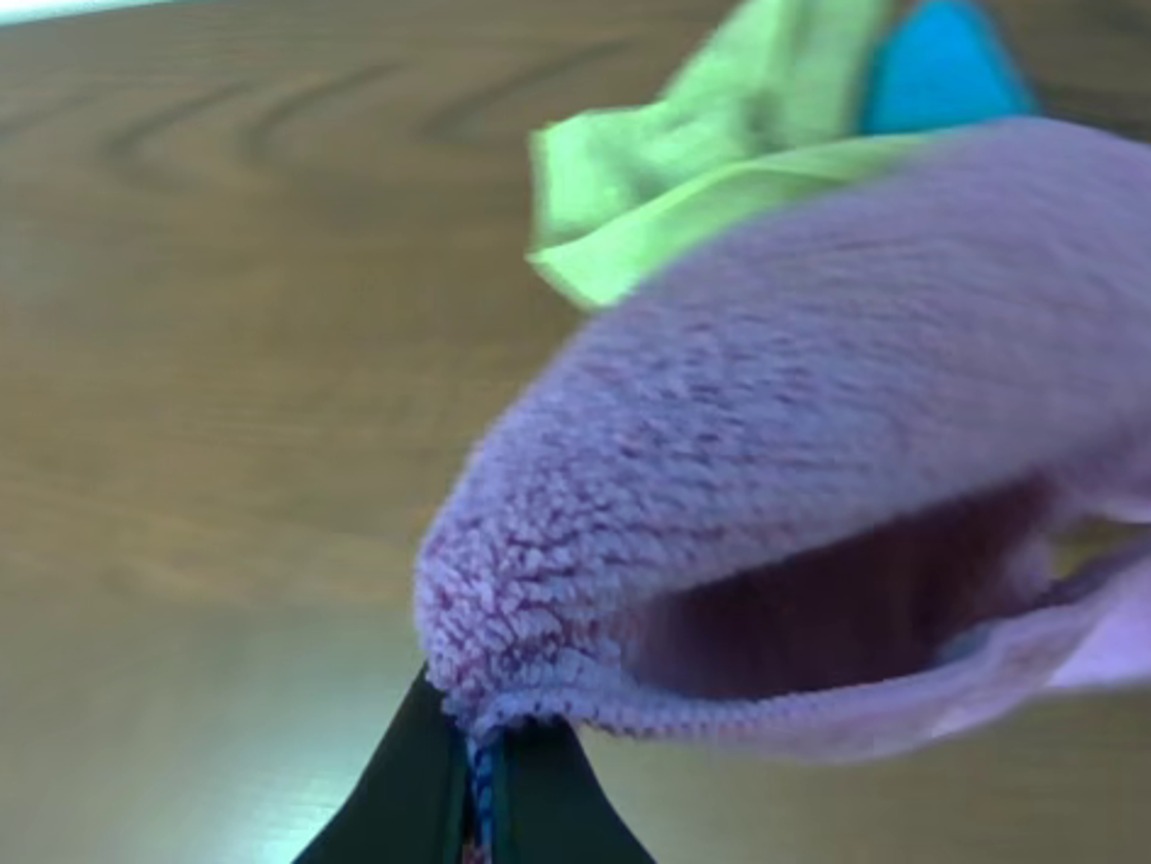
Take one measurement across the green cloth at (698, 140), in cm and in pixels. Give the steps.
Real span ≈ 15.3 cm
Endpoints: (536, 218), (869, 58)
Span in the image = √((869 − 536)² + (218 − 58)²) = 369 px
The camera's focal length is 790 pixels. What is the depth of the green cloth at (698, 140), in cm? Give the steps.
Depth = focal length × real span / span in the image = 790 × 15.3 / 369 = 32.8 cm
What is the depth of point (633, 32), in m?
0.395
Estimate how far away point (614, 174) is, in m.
0.371
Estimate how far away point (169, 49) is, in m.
0.471
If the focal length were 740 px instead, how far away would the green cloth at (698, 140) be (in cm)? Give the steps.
Depth = focal length × real span / span in the image = 740 × 15.3 / 369 = 30.7 cm
